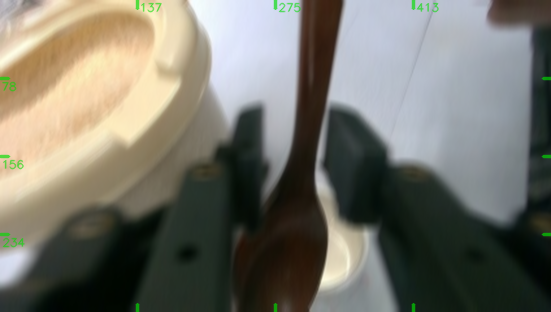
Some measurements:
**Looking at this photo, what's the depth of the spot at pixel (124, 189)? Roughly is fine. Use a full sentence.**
The distance between the lens and the spot at pixel (124, 189) is 5 inches.

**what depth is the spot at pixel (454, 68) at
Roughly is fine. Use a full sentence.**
From where the picture was taken, the spot at pixel (454, 68) is about 12 inches away.

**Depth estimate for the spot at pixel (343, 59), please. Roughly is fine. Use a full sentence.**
Seen from the camera, the spot at pixel (343, 59) lies at a depth of 14 inches.

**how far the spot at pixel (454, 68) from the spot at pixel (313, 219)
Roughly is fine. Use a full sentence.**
The spot at pixel (454, 68) and the spot at pixel (313, 219) sit about 11 inches from each other.

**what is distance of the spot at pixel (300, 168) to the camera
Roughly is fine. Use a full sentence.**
The distance from the camera to the spot at pixel (300, 168) is 4 inches.

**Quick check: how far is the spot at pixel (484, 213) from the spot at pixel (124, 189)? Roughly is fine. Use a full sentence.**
The distance of the spot at pixel (484, 213) from the spot at pixel (124, 189) is about 10 inches.

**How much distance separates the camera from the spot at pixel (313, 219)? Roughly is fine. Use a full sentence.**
The z-distance from the camera to the spot at pixel (313, 219) is 4 inches.

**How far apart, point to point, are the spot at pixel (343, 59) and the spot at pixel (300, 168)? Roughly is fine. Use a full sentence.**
Between the spot at pixel (343, 59) and the spot at pixel (300, 168), the distance is 11 inches.

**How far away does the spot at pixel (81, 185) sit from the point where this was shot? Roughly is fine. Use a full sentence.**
The camera sees the spot at pixel (81, 185) at a depth of 5 inches.

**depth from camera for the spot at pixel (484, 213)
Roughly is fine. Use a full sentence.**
The spot at pixel (484, 213) appears at a camera distance of 9 inches.

